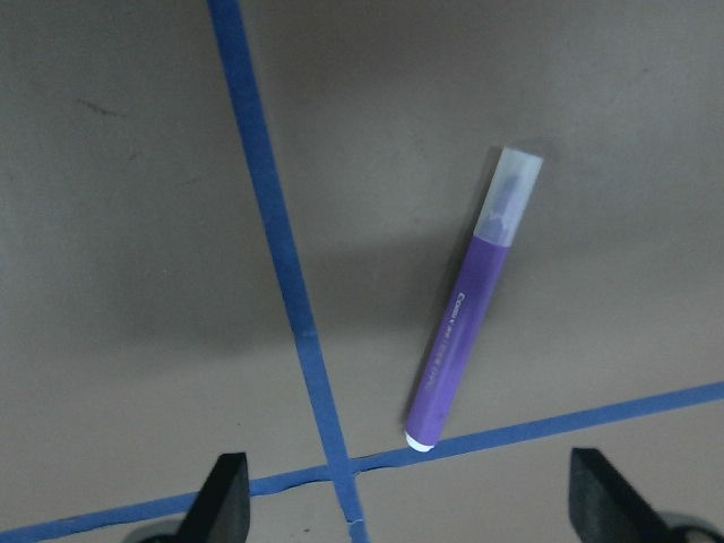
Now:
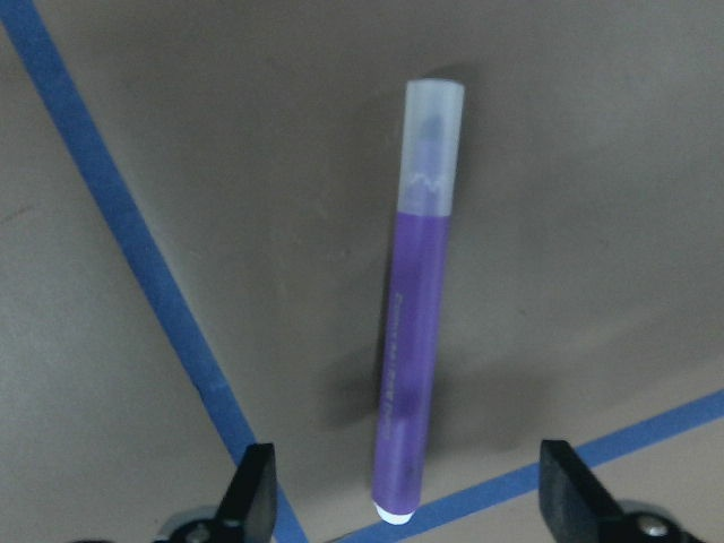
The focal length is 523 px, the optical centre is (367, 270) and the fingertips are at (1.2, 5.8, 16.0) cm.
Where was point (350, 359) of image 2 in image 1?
[407, 328]
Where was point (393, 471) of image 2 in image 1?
[428, 414]
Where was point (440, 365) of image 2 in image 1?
[477, 347]
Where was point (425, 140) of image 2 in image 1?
[507, 192]
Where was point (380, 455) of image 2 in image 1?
[419, 402]
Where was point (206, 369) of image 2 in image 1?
[303, 320]
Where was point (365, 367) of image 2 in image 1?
[417, 335]
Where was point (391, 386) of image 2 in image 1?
[441, 356]
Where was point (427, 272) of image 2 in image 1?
[486, 282]
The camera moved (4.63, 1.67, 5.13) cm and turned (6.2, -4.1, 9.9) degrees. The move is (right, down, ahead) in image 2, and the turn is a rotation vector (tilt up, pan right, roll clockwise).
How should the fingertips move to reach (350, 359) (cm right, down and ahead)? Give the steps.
Match in image 1: (407, 328)
Lens distortion: small
Without the rotation = (407, 328) rotated by (-6.2, 4.1, -9.9) degrees = (460, 375)
Shift in x = 460 - 350 = 110 px
Pixels from centre = 460 - 367 = 93 px
Depth = (focal length * move right - pixels from centre * move ahead) / shift = (523 * 4.63 - 93 * 5.13) / 110 = (2421.49 - 477.09) / 110 = 1944.4 / 110 = 17.7 cm
Right of the camera = (x - centre x) * depth / focal length = (350 - 367) * 17.7 / 523 = -0.6 cm
Down from the camera = (y - centre y) * depth / focal length = (359 - 270) * 17.7 / 523 = 3.0 cm
From the fingertips = (right, down, depth) - fingertips = (-0.6, 3.0, 17.7) - (1.2, 5.8, 16.0) = (-1.8, -2.8, 1.7) cm
If I closed now, would that point be between the fingertips? no
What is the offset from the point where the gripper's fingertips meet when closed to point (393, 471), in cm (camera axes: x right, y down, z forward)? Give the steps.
Match in image 1: (428, 414)
Lens distortion: small
Without the rotation = (428, 414) rotated by (-6.2, 4.1, -9.9) degrees = (499, 462)
Shift in x = 499 - 393 = 106 px
Pixels from centre = 499 - 367 = 132 px
Depth = (focal length * move right - pixels from centre * move ahead) / shift = (523 * 4.63 - 132 * 5.13) / 106 = (2421.49 - 677.16) / 106 = 1744.33 / 106 = 16.5 cm
Right of the camera = (x - centre x) * depth / focal length = (393 - 367) * 16.5 / 523 = 0.8 cm
Down from the camera = (y - centre y) * depth / focal length = (471 - 270) * 16.5 / 523 = 6.3 cm
From the fingertips = (right, down, depth) - fingertips = (0.8, 6.3, 16.5) - (1.2, 5.8, 16.0) = (-0.4, 0.5, 0.5) cm
If I closed now, would that point be between the fingertips? yes
